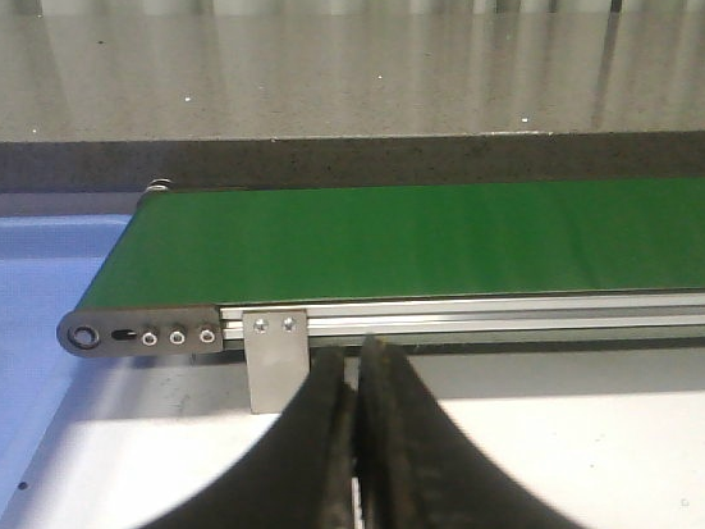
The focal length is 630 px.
[request] Report the depth value at the blue tray at (15, 391). Reply in plain English.
[reply] The blue tray at (15, 391) has a depth from the camera of 0.376 metres.
[request] Camera-to-point at (40, 406) range? Reply in plain English.
[reply] The distance from the camera to the point at (40, 406) is 0.359 metres.
[request] How far does the camera sit from the point at (303, 244)? Reply in plain English.
[reply] The point at (303, 244) has a depth from the camera of 0.387 metres.
